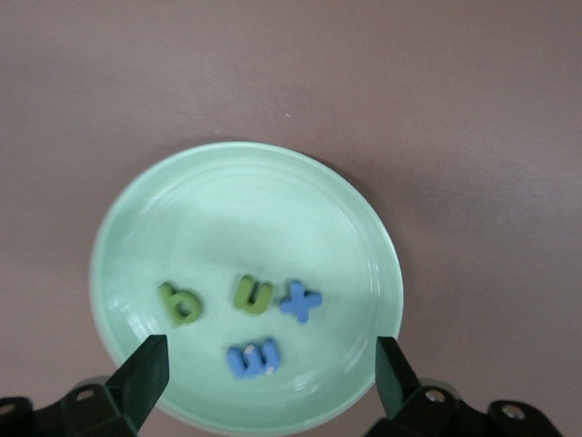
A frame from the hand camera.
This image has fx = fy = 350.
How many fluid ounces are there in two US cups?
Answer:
There are 16 US fluid ounces in two US cups.
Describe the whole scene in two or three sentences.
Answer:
A pale mint-green round plate sits on a plain brownish surface, holding four small pieces: a green b shape, a green u shape, a blue plus or x shape and a blue w-like shape. Two black gripper fingers reach in from the bottom left and bottom right corners.
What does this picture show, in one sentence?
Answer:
It shows four small green and blue letter-like pieces on a light green plate, with the black fingers of a gripper at the bottom edge.
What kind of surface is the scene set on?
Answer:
It is set on a plain, smooth, brownish surface.
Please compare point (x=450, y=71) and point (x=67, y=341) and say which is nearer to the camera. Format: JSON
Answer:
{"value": "point (x=450, y=71)"}
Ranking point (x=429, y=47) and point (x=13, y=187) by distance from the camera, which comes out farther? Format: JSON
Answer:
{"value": "point (x=13, y=187)"}
